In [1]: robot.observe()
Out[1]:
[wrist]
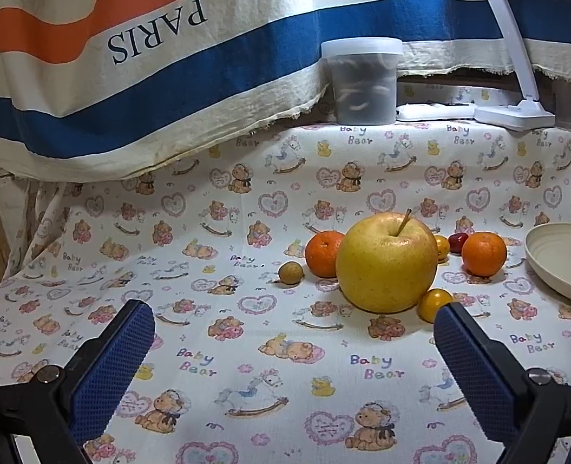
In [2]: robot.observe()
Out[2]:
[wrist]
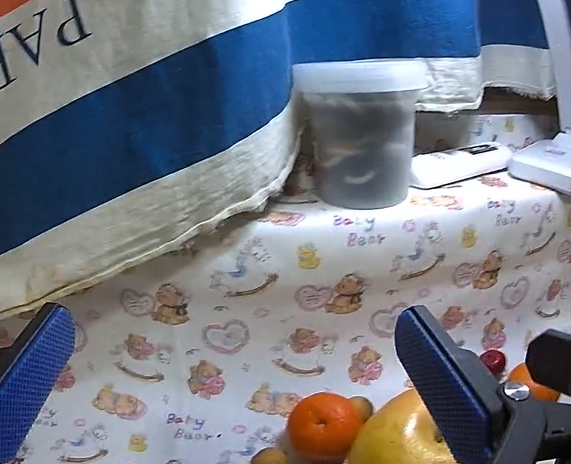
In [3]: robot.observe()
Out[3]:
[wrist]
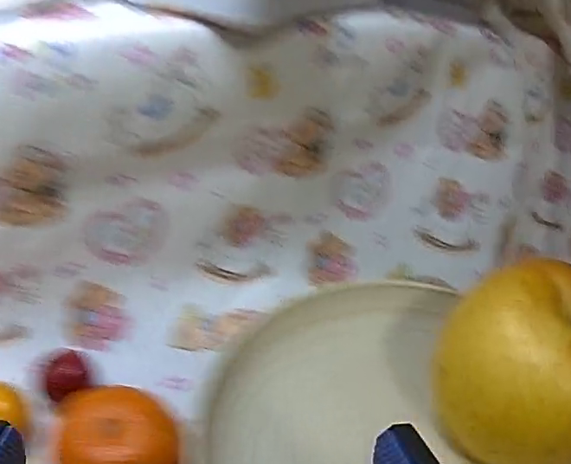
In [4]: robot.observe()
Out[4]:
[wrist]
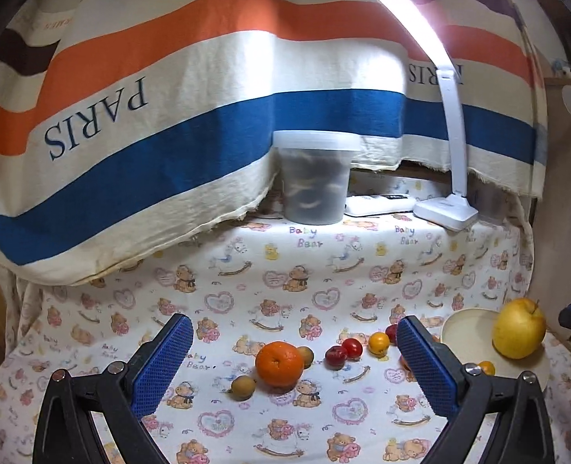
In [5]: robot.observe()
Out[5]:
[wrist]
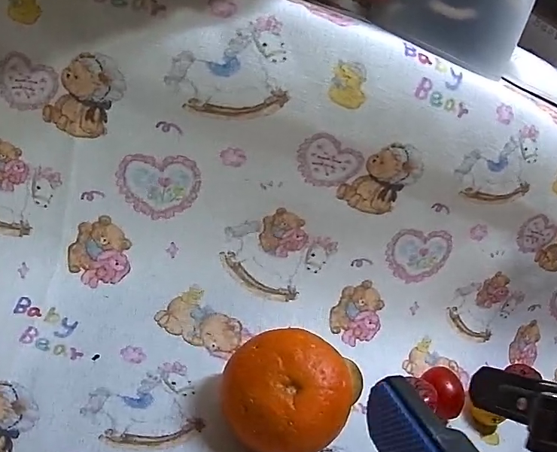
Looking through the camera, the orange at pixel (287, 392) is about 15.3 cm away.
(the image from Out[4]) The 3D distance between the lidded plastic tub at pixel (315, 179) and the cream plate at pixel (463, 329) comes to 30.8 cm.
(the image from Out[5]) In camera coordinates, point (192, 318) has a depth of 21.0 cm.
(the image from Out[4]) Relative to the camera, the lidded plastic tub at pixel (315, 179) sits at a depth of 26.1 cm.
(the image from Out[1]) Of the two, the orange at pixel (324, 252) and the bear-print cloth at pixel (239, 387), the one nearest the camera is the bear-print cloth.
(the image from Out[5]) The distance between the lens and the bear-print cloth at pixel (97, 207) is 19.7 cm.
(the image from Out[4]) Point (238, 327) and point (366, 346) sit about 16.6 cm from each other.
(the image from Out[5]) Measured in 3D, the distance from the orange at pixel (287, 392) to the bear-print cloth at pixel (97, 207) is 11.6 cm.
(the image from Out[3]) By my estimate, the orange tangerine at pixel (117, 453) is 15.4 cm from the camera.
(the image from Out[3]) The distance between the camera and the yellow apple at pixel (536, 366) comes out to 16.9 cm.
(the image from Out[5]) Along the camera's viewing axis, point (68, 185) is 18.9 cm out.
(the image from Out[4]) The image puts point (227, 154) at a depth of 21.1 cm.
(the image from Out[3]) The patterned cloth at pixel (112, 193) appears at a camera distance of 22.2 cm.
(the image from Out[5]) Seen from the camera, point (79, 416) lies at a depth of 15.0 cm.
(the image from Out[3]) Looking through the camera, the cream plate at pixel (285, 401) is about 22.1 cm away.
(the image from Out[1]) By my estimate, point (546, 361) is 17.9 cm from the camera.
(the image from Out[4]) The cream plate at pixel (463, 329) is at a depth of 26.8 cm.
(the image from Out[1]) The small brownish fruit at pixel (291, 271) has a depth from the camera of 32.9 cm.
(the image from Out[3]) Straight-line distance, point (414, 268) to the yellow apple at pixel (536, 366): 14.9 cm.
